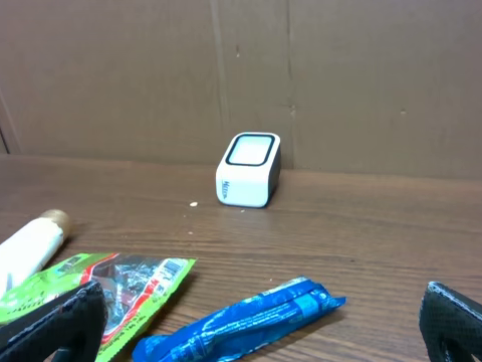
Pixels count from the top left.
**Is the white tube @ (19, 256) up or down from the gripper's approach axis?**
Down.

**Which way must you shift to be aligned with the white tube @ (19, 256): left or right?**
Left.

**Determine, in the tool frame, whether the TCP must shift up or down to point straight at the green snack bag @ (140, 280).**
Down.

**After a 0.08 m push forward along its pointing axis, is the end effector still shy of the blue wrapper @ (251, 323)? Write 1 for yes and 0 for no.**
1

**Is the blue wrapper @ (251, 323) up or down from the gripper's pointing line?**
Down.

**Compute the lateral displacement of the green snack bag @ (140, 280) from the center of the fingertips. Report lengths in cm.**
Left: 13 cm.

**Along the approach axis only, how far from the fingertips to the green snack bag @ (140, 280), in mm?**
199 mm.

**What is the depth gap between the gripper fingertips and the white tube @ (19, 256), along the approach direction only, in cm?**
24 cm.

